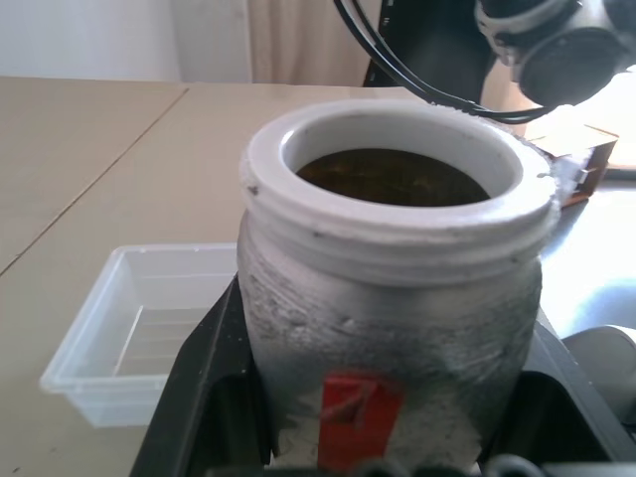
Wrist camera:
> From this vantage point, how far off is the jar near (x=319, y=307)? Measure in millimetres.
53 mm
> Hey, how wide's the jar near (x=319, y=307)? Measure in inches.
1.8 in
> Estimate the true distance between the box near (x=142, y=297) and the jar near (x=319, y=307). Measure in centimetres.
23.4 cm
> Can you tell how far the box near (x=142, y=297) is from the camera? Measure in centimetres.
25.5 cm
